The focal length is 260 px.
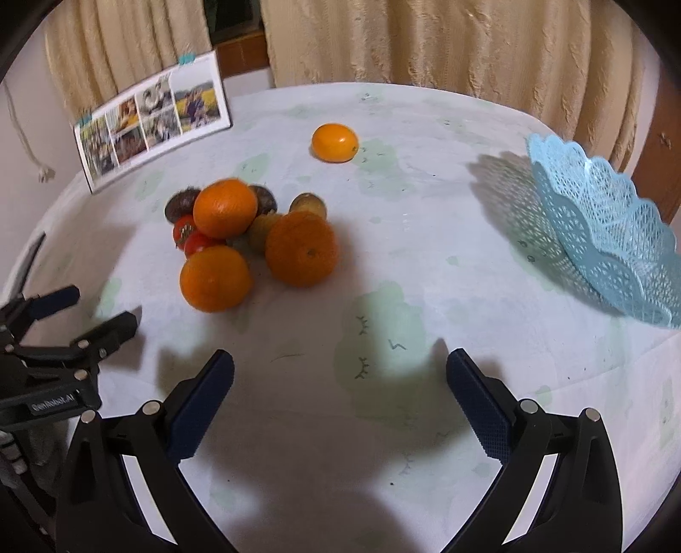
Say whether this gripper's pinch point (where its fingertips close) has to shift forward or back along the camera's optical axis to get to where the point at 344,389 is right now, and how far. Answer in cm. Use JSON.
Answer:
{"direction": "back", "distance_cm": 1.8}

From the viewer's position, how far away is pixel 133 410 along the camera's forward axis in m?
0.103

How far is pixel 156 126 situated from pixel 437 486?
0.512 m

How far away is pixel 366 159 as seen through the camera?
0.228 meters

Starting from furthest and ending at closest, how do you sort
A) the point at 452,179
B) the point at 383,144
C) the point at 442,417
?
the point at 383,144, the point at 452,179, the point at 442,417

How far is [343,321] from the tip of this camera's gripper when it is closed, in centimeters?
1.5

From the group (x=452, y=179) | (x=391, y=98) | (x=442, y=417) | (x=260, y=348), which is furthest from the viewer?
(x=391, y=98)

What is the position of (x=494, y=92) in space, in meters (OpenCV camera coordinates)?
(0.468, -0.556, 0.521)

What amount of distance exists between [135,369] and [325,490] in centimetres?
12.9

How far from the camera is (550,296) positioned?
0.127 m

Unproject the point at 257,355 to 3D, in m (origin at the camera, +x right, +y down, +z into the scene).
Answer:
(-0.040, 0.039, 0.124)

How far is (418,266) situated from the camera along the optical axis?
0.486ft

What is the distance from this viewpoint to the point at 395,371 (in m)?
0.114

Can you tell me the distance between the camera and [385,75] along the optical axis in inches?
21.58

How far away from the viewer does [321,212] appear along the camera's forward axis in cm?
16.2

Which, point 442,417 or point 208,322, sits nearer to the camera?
point 442,417

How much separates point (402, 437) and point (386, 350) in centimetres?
4.3

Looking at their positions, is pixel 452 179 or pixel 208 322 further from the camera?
pixel 452 179

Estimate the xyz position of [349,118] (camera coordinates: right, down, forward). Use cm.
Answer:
(1.6, -21.3, 30.0)

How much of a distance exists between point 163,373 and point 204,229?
0.087 metres

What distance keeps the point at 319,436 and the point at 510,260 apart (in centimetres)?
15.5

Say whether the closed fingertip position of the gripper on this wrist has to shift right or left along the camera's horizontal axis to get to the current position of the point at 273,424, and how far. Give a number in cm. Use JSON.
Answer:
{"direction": "left", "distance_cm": 3.0}

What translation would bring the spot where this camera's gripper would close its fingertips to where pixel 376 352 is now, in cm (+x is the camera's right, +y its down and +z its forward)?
(1.7, -0.1, -0.9)

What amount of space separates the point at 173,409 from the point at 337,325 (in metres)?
0.087

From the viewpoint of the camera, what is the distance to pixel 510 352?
0.111 meters

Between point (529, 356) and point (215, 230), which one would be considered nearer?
point (529, 356)

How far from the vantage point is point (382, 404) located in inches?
4.15
